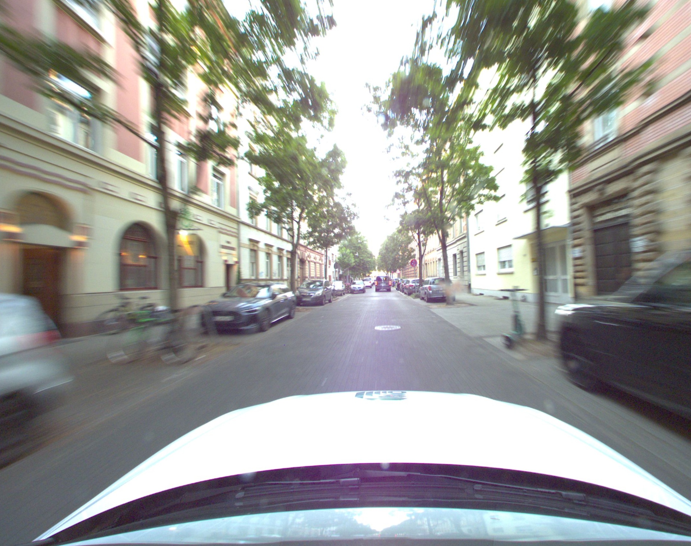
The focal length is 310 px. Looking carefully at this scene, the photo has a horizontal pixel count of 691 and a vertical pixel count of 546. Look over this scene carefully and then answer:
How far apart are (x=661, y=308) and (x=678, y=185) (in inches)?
254

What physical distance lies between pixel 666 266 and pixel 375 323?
7.75 m

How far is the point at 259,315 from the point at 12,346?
6.42m

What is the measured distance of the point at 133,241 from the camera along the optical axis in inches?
448

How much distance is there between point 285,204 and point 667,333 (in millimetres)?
14585

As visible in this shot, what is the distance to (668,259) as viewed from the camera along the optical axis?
102 inches

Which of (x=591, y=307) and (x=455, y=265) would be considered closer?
(x=591, y=307)

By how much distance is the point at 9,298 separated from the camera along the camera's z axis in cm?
336

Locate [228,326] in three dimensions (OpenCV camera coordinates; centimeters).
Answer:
(-318, 146, 912)

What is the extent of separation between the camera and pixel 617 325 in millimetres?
3067

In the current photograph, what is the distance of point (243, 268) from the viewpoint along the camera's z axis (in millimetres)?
19333

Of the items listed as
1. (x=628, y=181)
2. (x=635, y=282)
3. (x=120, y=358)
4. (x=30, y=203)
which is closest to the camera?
(x=635, y=282)

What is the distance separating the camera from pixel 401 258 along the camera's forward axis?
167ft

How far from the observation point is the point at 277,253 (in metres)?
25.5

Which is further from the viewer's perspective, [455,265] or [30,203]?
[455,265]

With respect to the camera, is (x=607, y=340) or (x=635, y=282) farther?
(x=607, y=340)

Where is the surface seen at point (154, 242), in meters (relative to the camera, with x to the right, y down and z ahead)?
(-7.00, -1.14, 12.47)

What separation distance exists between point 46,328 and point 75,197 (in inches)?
293

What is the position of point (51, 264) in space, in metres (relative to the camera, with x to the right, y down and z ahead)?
(-7.67, -0.24, 9.13)

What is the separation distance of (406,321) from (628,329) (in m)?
7.81

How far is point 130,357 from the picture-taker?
261 inches

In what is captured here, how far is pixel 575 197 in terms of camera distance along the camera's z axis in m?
10.0

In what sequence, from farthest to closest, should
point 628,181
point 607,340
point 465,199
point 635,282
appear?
point 465,199 → point 628,181 → point 607,340 → point 635,282
